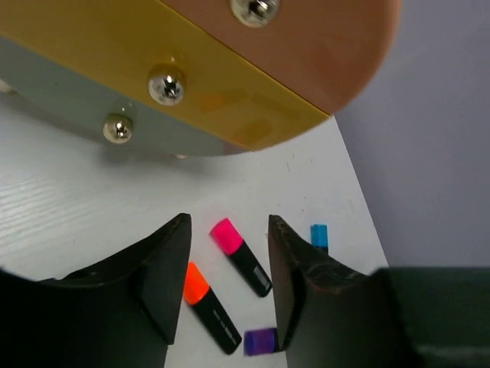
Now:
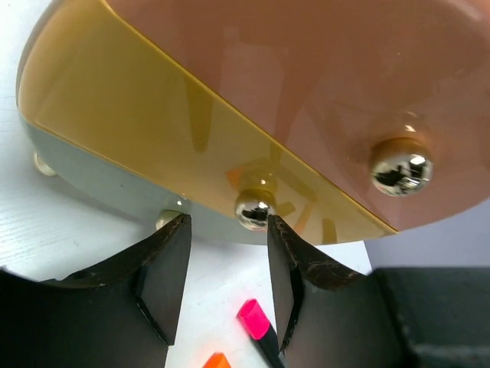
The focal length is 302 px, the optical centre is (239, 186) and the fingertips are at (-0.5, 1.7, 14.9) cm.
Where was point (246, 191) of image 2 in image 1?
[153, 68]
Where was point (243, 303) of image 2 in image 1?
[216, 222]
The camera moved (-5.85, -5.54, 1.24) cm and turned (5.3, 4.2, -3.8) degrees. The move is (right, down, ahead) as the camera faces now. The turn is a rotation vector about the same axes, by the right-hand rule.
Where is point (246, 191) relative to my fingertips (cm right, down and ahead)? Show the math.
Match in image 1: (153, 68)
Lens distortion: small
Corrected for the turn = (153, 68) rotated by (-5.3, -4.2, 3.8) degrees = (139, 91)
Shift in x = 139 - 246 = -107 px
Pixels from centre = 139 - 239 = -100 px
Depth = (focal length × move right - pixels from centre × move ahead) / shift = (302 × (-5.85) - (-100) × 1.24) / (-107) = (-1766.7 - (-124)) / (-107) = -1642.7 / (-107) = 15.4 cm
Right of the camera = (x - centre x) × depth / focal length = (246 - 239) × 15.4 / 302 = 0.4 cm
Down from the camera = (y - centre y) × depth / focal length = (191 - 186) × 15.4 / 302 = 0.3 cm
Offset = (right, down, depth) - fingertips = (0.4, 0.3, 15.4) - (-0.5, 1.7, 14.9) = (0.9, -1.4, 0.5) cm
Would closing now pinch that exact spot? maybe
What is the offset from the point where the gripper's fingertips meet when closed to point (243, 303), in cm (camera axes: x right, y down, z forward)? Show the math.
Match in image 1: (216, 222)
Lens distortion: small
Corrected for the turn = (216, 222) rotated by (-5.3, -4.2, 3.8) degrees = (190, 249)
Shift in y = 249 - 303 = -54 px
Pixels from centre = 249 - 186 = 63 px
Depth = (focal length × move down - pixels from centre × move ahead) / shift = (302 × (-5.54) - 63 × 1.24) / (-54) = (-1673.08 - 78.12) / (-54) = -1751.2 / (-54) = 32.4 cm
Right of the camera = (x - centre x) × depth / focal length = (243 - 239) × 32.4 / 302 = 0.4 cm
Down from the camera = (y - centre y) × depth / focal length = (303 - 186) × 32.4 / 302 = 12.6 cm
Offset = (right, down, depth) - fingertips = (0.4, 12.6, 32.4) - (-0.5, 1.7, 14.9) = (0.9, 10.9, 17.5) cm
Would closing now pinch that exact spot? no
